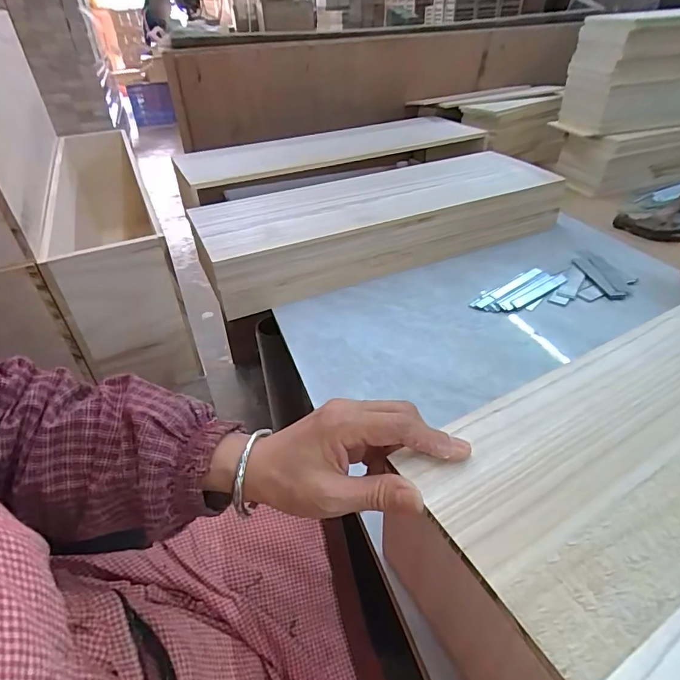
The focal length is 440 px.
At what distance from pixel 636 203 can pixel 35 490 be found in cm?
105.5

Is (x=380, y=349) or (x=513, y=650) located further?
(x=380, y=349)

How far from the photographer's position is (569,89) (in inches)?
35.55

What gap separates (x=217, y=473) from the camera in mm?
285

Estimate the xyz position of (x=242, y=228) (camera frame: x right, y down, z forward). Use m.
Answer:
(-0.142, -0.162, 0.636)

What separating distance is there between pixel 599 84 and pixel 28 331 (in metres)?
1.001

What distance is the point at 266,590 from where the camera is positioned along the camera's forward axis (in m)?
0.449

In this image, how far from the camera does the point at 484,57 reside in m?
1.075

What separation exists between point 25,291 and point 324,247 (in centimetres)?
34.9

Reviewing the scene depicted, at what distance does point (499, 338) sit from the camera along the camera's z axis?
0.559m

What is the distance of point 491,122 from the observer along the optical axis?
931 mm

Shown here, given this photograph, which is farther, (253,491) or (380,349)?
(380,349)

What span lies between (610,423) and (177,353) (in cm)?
44.8

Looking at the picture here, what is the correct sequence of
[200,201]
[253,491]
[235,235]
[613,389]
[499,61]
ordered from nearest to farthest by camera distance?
[253,491]
[613,389]
[235,235]
[200,201]
[499,61]

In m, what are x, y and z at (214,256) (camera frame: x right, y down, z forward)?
(-0.162, -0.108, 0.564)

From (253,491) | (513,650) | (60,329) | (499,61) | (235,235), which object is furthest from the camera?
(499,61)

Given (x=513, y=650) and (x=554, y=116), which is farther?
(x=554, y=116)

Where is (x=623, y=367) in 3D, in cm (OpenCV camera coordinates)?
(21.1, 2.0, 33.0)

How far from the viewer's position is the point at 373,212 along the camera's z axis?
2.172ft

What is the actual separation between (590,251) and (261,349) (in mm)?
669

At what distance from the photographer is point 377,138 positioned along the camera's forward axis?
95.0 centimetres

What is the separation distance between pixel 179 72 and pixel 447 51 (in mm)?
622

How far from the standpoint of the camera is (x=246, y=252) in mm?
567
